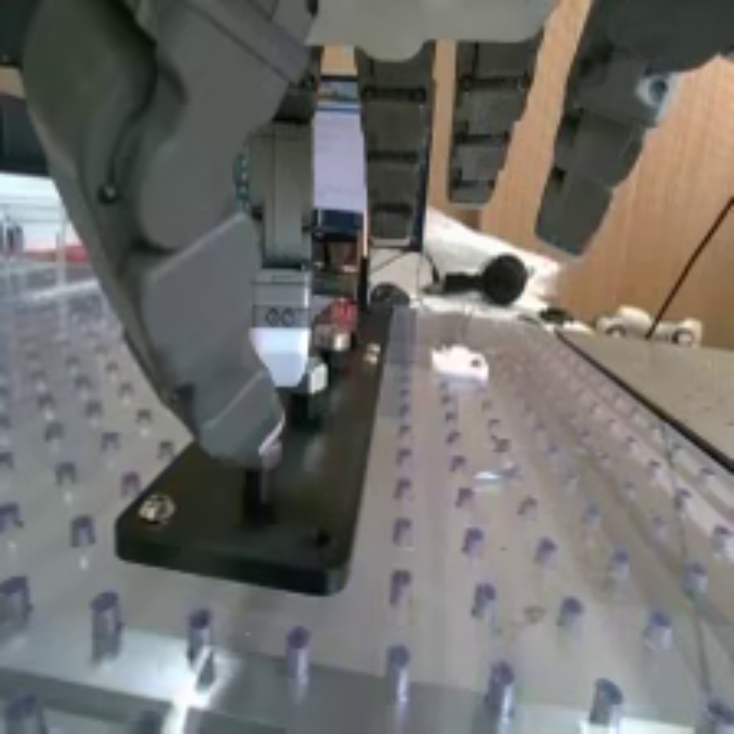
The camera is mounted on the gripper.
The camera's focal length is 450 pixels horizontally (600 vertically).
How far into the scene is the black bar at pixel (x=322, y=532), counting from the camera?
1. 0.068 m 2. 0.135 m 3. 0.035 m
2.
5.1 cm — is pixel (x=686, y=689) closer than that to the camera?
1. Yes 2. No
2.
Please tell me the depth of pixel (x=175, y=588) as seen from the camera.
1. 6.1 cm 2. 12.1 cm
2.
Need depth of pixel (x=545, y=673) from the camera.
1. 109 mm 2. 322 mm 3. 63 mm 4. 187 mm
1.
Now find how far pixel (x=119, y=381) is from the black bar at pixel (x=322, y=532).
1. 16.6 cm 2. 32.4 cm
1.
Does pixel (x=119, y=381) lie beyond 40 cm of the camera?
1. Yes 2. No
2.
